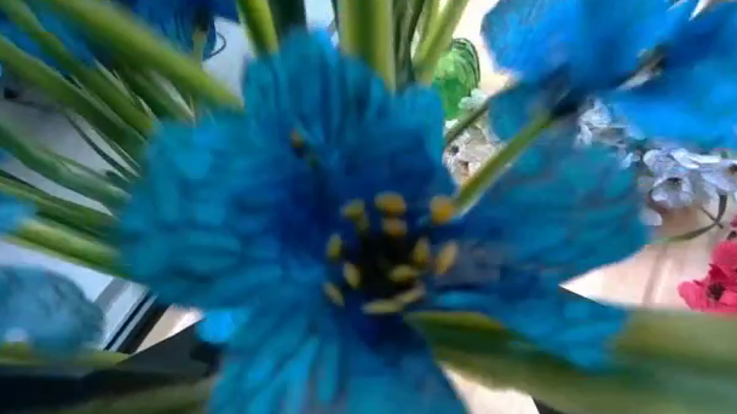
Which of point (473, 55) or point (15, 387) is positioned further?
point (473, 55)

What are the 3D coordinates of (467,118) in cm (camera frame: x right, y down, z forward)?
(9.0, -8.0, 35.5)

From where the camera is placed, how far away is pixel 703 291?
0.727 ft

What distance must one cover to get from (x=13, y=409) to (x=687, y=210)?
34.7 centimetres

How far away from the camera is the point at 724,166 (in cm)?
24.0

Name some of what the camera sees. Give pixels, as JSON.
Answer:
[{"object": "blue blossom", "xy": [364, 236]}]

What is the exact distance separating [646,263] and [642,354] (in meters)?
0.258

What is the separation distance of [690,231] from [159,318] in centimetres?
43.5

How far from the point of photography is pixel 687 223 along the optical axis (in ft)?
0.881

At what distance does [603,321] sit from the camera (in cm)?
7.1

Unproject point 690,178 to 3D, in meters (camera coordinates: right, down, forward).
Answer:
(0.208, -0.018, 0.251)

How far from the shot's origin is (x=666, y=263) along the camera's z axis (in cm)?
26.6

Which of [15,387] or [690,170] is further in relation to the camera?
[690,170]

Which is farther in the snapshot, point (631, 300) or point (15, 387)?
point (631, 300)

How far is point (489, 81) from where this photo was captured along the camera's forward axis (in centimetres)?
39.3

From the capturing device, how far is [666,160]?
0.835ft

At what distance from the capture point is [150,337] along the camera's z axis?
0.351 m
